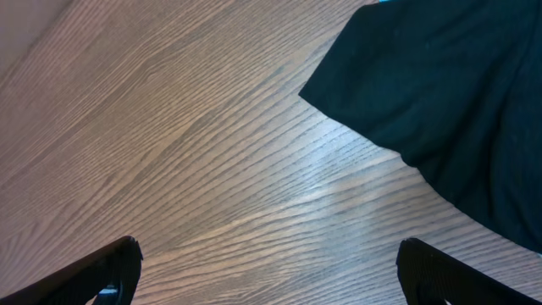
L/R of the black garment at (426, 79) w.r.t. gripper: right
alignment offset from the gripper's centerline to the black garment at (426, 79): right by 4.8 in, up by 1.3 in
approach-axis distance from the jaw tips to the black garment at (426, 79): 5.7 in
